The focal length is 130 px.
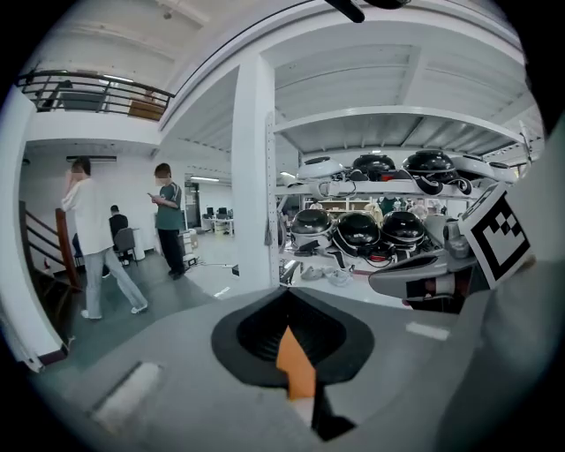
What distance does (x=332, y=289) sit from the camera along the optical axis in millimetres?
1019

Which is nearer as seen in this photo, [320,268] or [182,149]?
[320,268]

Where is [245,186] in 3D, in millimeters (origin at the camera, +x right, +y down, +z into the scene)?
(-247, -233, 804)

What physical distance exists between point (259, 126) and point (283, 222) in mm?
659

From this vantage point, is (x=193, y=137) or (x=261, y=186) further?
(x=193, y=137)

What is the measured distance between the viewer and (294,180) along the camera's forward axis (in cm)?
70.6

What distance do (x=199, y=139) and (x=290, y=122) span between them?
2.75 metres

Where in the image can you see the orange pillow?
[297, 368]

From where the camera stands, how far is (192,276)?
2.19 meters

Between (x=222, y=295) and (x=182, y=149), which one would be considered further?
(x=182, y=149)

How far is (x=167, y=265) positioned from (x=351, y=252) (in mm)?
3075

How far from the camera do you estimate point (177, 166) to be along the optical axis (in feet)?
9.99

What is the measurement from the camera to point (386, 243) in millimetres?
683

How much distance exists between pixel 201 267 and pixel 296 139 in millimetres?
3013

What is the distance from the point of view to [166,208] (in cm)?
154.2

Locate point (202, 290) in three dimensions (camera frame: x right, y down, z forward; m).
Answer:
(-1.086, 0.888, 1.482)

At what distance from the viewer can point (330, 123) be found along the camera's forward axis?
0.66 metres

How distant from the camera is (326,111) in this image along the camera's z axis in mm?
1758
